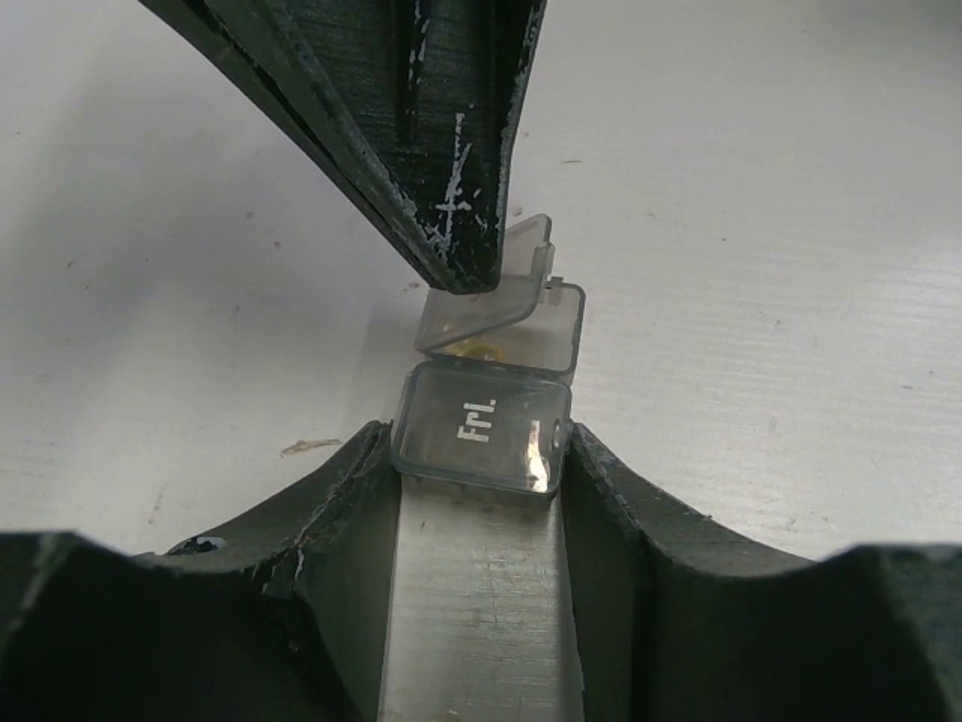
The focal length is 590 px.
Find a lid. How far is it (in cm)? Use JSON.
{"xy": [478, 427], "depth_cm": 13.3}
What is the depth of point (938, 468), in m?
0.151
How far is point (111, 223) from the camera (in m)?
0.193
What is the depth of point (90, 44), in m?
0.237
